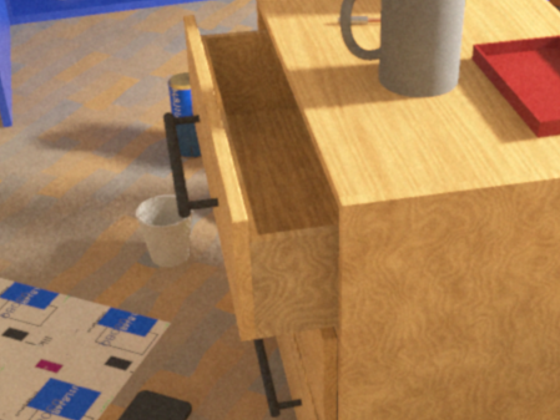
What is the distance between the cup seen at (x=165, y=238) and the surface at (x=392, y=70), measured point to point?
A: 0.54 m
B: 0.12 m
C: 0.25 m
A
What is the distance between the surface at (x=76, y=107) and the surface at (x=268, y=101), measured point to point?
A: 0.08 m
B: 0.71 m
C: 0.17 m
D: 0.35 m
B
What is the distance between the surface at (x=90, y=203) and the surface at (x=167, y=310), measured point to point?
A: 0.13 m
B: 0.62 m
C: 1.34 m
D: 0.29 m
D
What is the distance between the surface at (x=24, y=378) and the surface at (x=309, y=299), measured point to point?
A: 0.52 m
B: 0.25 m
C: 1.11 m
A
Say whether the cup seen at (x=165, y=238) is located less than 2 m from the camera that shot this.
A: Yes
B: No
A
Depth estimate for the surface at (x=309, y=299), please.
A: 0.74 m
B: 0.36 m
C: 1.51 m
A
